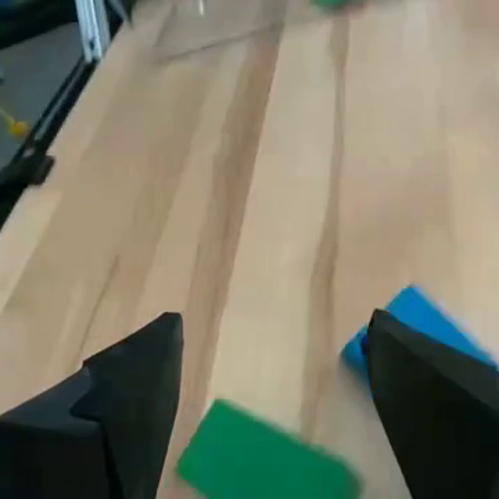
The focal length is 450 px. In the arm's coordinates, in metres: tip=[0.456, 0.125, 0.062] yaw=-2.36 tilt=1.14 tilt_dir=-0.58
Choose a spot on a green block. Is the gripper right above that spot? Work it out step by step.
Green block: pixel (262, 451)
Spot straight below the gripper: (341, 417)
Error right in the image ≈ -0.023 m
Error up in the image ≈ -0.013 m
Image right, in the arm's axes = (cos(yaw), sin(yaw)) = (cos(-2.36), sin(-2.36)) = (-0.710, -0.704)
Image up, in the arm's axes = (-sin(yaw), cos(yaw)) = (0.704, -0.710)
Move = error right · image right + error up · image up = -0.023 · (-0.710, -0.704) + (-0.013) · (0.704, -0.710) = (0.007, 0.025) m
New position = tip + move = (0.456, 0.125) + (0.007, 0.025) = (0.463, 0.150) m
Distance to move = √(0.007² + 0.025²) = 0.026 m
Lined up (within 0.02 m)? 0.026 ≥ 0.02, so no
